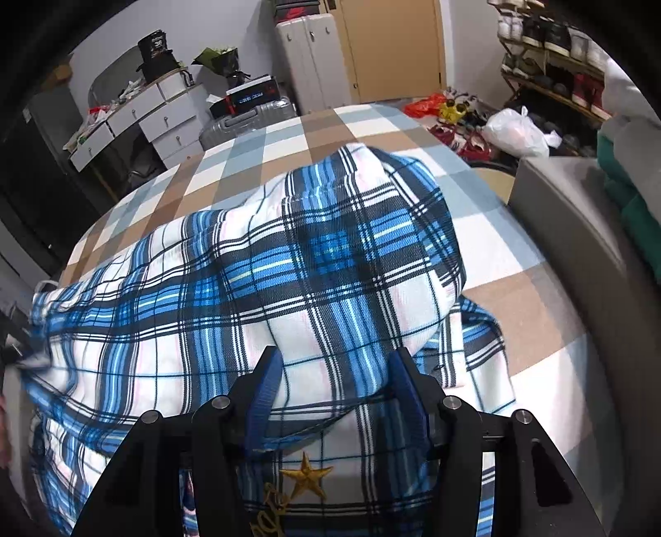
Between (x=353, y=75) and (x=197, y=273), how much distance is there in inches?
71.88

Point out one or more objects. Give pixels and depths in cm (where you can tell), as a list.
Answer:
- silver suitcase (248, 119): 87.1 cm
- gold embroidered star (306, 481)
- plaid shirt (289, 280): 12.4 cm
- checked bedspread (248, 152): 28.7 cm

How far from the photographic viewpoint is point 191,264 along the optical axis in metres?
0.150

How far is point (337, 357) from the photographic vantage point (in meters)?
0.116

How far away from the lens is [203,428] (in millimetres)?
61

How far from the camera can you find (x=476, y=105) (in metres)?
1.046

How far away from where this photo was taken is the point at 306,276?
0.404ft

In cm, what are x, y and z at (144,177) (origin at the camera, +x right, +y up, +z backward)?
(-119.2, 66.9, -113.2)

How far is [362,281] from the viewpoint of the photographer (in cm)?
11.9

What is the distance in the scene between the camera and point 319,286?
0.400 ft

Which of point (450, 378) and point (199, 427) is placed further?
point (450, 378)

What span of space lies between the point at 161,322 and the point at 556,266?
268 millimetres

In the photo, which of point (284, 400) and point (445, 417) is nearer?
point (445, 417)

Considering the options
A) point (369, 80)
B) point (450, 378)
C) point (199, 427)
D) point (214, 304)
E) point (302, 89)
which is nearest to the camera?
point (199, 427)

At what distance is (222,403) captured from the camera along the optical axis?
0.075 m

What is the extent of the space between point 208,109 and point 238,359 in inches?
60.30

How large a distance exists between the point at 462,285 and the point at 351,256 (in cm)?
6.3

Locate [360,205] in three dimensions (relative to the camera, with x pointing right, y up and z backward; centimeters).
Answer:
(1.1, 3.9, -12.2)
